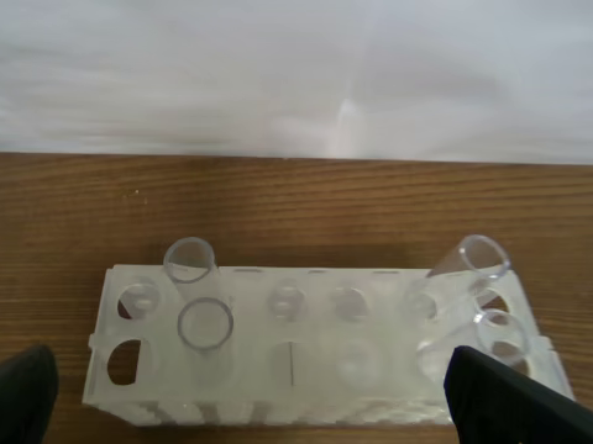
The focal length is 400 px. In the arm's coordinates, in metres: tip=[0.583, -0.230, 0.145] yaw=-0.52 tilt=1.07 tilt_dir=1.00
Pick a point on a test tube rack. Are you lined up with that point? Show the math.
Test tube rack: pixel (290, 384)
Spot straight below the gripper: (240, 413)
Error right in the picture: about 0.018 m
Error up in the picture: about 0.011 m
Picture right, in the arm's axes = (cos(yaw), sin(yaw)) = (cos(-0.52), sin(-0.52)) = (0.868, -0.497)
Picture up, in the arm's axes = (-sin(yaw), cos(yaw)) = (0.497, 0.868)
Move = error right * picture right + error up * picture up = 0.018 * (0.868, -0.497) + 0.011 * (0.497, 0.868) = (0.021, 0.001) m
Goal = tip + move = (0.583, -0.230) + (0.021, 0.001) = (0.604, -0.229) m
Length of the move = sqrt(0.021^2 + 0.001^2) = 0.021 m
Lined up (within 0.02 m)? 0.021 >= 0.02, so no
